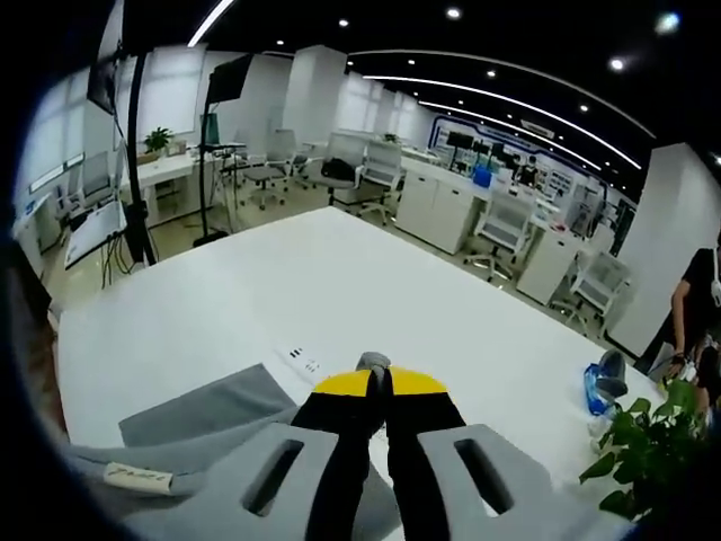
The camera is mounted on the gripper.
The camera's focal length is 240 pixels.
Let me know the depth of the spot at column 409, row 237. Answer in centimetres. ~274.1 cm
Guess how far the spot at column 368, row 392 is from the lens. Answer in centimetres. ~9.1 cm
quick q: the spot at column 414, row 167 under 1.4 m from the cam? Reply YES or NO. NO
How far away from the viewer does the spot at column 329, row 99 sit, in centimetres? ~362.5 cm
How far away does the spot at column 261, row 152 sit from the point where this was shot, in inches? ~156.4 in
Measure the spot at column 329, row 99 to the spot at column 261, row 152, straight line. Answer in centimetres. ~165.8 cm
